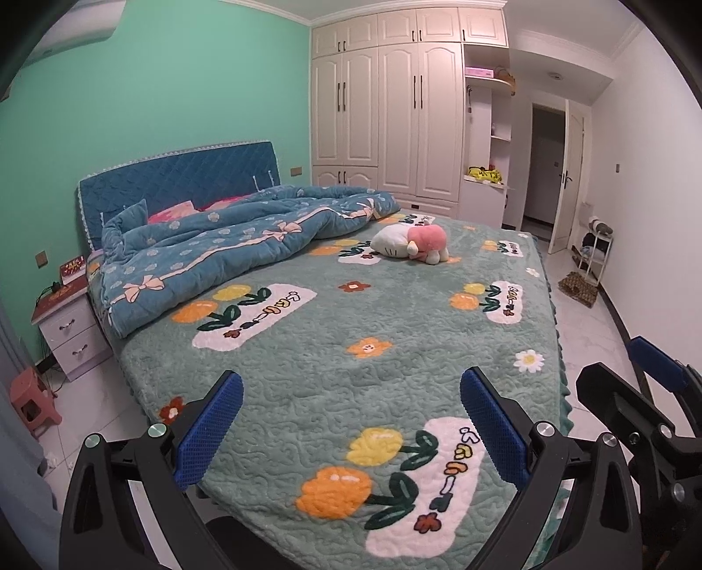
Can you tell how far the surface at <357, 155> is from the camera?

8.0ft

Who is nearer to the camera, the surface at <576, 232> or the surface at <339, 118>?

The surface at <339, 118>

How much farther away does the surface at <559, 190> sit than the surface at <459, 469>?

10.7ft

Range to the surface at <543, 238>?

10.5ft

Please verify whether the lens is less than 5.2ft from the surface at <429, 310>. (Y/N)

Y

